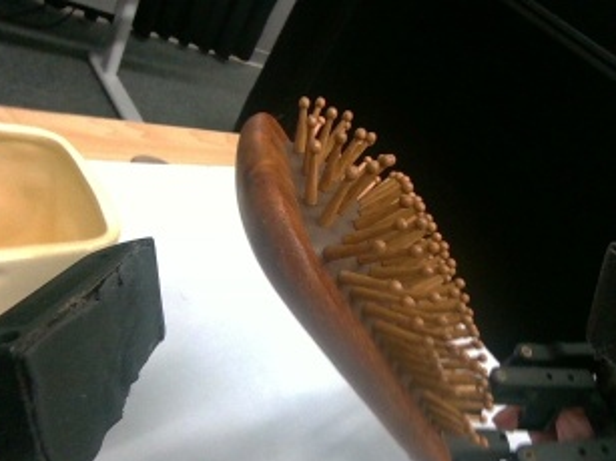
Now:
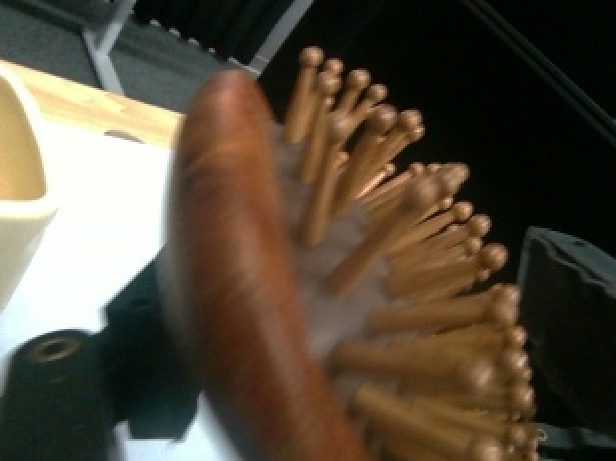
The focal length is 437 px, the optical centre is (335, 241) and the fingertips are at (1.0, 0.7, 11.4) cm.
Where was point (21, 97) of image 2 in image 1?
[72, 154]
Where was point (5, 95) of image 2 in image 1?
[59, 154]
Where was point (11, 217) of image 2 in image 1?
[86, 252]
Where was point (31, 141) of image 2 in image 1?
[86, 188]
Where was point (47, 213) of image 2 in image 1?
[111, 242]
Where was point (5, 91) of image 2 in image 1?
[58, 151]
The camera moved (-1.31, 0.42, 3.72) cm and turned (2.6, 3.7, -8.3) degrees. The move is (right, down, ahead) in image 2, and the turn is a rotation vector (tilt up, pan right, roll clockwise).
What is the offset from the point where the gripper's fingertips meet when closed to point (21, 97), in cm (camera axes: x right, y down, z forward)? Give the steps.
Same point in image 1: (72, 154)
Lens distortion: small
With the camera's turn undone = (72, 154) rotated by (-2.6, -3.7, 8.3) degrees = (50, 131)
Parallax in y = 131 - 97 = 34 px
Pixels from centre = 131 - 241 = -110 px
Depth = (focal length · move down - pixels from centre · move ahead) / parallax = (437 · 0.42 - (-110) · 3.72) / 34 = (183.54 - (-409.2)) / 34 = 592.74 / 34 = 17.4 cm
Right of the camera ≈ -12.7 cm
Down from the camera ≈ -5.8 cm
From the fingertips = (right, down, depth) - fingertips = (-12.7, -5.8, 17.4) - (1.0, 0.7, 11.4) = (-13.7, -6.5, 6.0) cm
Is that point where the fingertips would close? no
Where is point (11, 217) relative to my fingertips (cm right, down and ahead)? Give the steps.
Same point in image 1: (86, 252)
Lens distortion: small
With the camera's turn undone = (86, 252) rotated by (-2.6, -3.7, 8.3) degrees = (47, 233)
Parallax in x = 47 - 11 = 36 px
Pixels from centre = 47 - 335 = -288 px
Depth = (focal length · move right - pixels from centre · move ahead) / parallax = (437 · (-1.31) - (-288) · 3.72) / 36 = (-572.47 - (-1071.36)) / 36 = 498.89 / 36 = 13.9 cm
Right of the camera ≈ -10.5 cm
Down from the camera ≈ -0.8 cm
From the fingertips = (right, down, depth) - fingertips = (-10.5, -0.8, 13.9) - (1.0, 0.7, 11.4) = (-11.5, -1.5, 2.5) cm
Is that point where the fingertips would close? no
